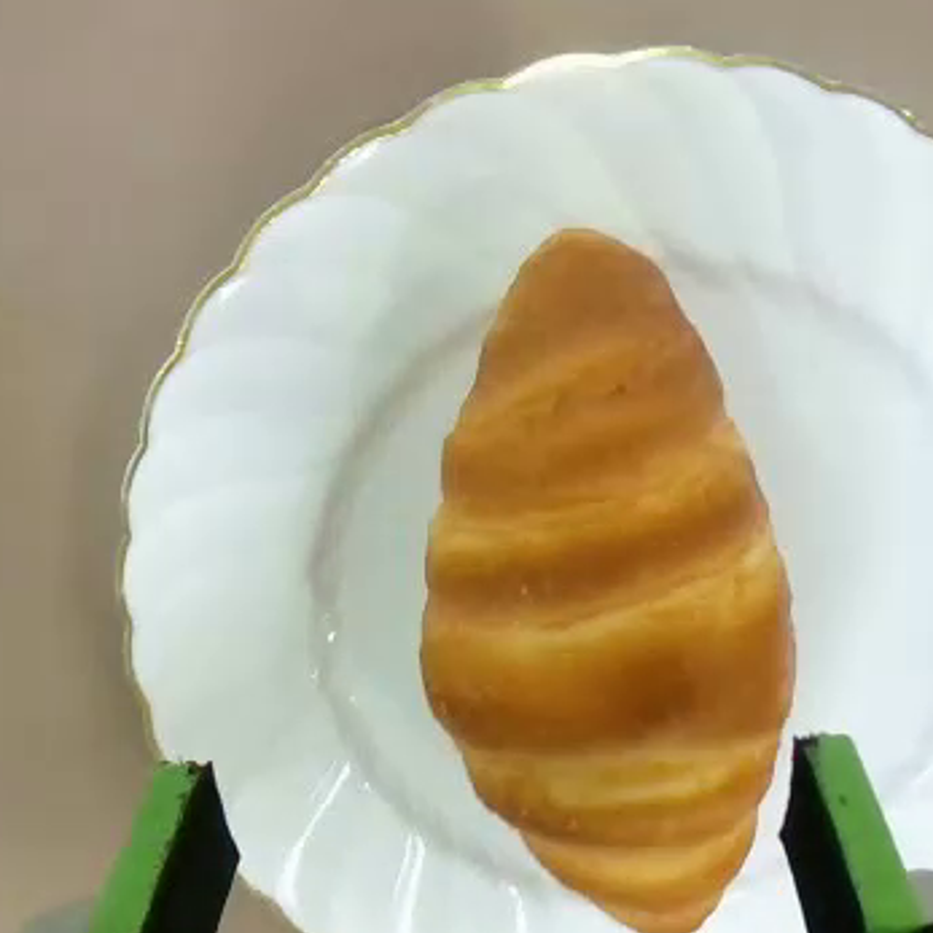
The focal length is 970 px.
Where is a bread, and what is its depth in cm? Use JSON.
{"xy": [606, 574], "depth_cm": 15.4}
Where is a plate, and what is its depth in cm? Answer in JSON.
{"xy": [907, 439], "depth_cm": 18.0}
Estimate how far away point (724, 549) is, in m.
0.155
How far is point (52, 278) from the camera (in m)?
0.181
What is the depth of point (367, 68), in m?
0.165
